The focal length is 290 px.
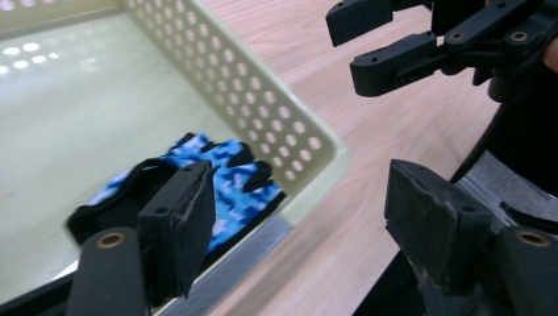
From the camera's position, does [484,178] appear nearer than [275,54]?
No

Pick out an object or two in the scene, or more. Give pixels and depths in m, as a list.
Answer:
- glove (236, 199): 0.190 m

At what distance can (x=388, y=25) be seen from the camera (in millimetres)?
446

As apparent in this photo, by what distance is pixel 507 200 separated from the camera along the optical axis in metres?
1.424

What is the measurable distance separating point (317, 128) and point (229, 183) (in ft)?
0.235

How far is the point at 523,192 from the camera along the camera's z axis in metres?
1.490

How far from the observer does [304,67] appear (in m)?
0.336

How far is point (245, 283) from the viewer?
0.663 feet

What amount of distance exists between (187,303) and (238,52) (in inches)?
6.26

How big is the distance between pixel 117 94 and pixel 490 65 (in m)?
0.264

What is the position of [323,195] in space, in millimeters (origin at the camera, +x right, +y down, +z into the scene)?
(24, 21, 158)

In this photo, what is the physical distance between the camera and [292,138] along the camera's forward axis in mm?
206

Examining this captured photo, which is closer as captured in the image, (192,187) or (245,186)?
(192,187)

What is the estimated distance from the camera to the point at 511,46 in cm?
12.2

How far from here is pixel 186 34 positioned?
0.777ft

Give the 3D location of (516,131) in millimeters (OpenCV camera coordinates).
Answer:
(1161, -133, 1385)

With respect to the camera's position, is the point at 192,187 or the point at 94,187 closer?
the point at 192,187

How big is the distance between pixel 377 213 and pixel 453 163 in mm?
136
